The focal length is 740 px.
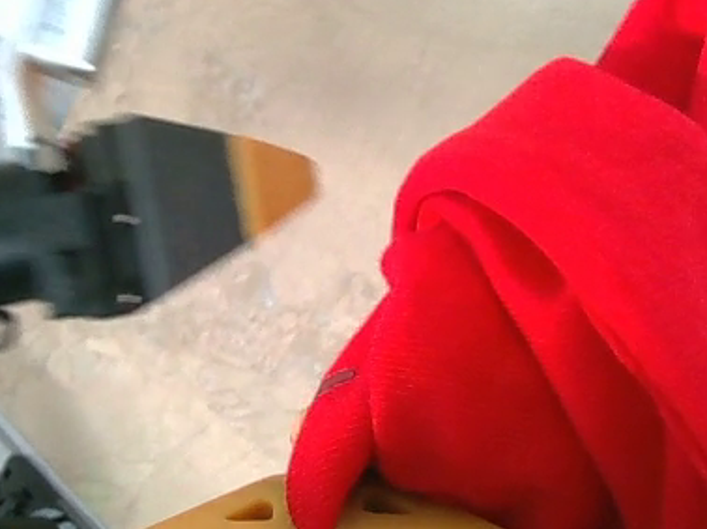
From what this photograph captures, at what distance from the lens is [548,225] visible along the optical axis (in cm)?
8.1

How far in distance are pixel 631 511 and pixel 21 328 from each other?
679mm

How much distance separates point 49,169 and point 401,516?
0.674 ft

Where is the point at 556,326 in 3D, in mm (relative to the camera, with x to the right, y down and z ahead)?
(21, 6, 79)

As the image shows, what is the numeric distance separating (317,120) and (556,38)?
0.176m

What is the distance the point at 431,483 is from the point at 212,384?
466 mm

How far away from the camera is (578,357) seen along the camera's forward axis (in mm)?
79

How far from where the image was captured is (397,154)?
1.601 ft

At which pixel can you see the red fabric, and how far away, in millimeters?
[623,337], 77 millimeters

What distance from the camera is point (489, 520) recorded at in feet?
0.266

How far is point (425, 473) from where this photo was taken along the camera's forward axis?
0.079 meters

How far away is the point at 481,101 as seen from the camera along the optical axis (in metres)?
0.463

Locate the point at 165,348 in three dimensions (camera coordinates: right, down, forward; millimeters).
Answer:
(-144, 64, 561)

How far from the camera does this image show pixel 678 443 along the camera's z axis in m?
0.078

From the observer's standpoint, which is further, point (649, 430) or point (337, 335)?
point (337, 335)

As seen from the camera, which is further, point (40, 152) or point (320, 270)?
point (320, 270)

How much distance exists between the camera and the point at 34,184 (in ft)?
0.807

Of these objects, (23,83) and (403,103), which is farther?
(403,103)
